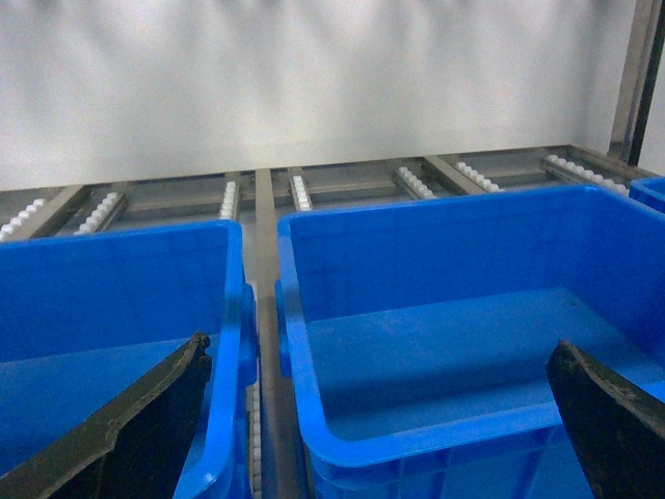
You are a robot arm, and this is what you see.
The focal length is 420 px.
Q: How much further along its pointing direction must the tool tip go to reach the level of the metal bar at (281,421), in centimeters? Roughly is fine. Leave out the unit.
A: 20
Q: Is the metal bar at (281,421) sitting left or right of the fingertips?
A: left
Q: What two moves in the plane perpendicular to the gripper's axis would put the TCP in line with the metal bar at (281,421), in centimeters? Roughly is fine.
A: left by 7; down by 28
